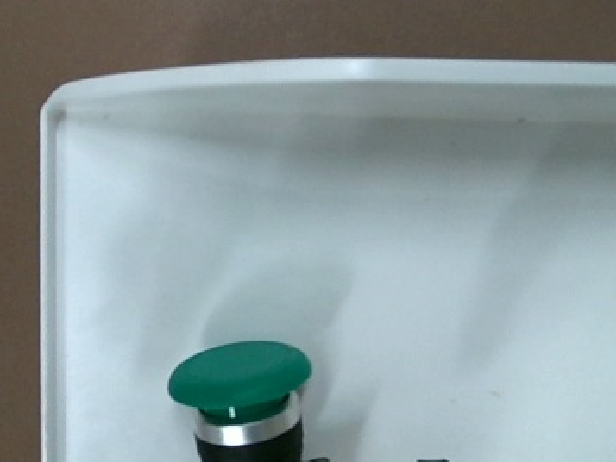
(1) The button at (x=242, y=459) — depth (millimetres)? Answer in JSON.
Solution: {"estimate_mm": 169}
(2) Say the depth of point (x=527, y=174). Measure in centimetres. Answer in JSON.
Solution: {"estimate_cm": 19.5}
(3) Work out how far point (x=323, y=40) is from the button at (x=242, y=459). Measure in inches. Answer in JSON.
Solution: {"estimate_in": 6.9}
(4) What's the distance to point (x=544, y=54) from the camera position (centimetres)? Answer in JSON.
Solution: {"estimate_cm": 28.1}
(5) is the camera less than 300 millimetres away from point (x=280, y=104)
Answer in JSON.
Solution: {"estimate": true}
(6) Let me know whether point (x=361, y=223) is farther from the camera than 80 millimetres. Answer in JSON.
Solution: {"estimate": true}
